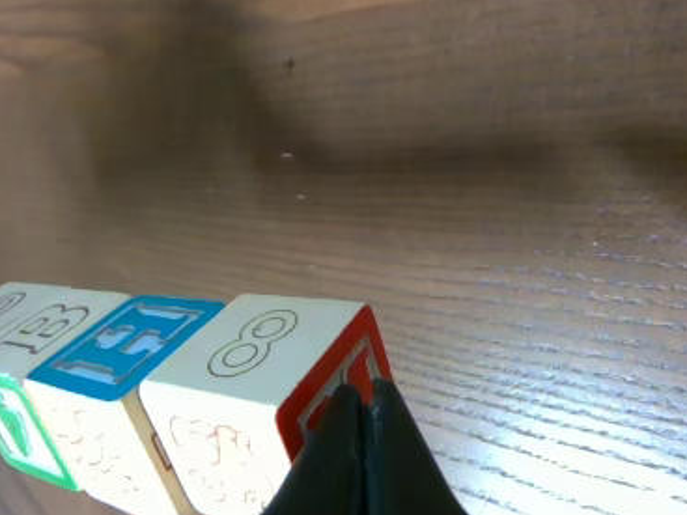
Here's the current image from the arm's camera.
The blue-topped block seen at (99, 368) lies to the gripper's left.
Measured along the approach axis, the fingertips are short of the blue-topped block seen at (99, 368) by 1.5 cm.
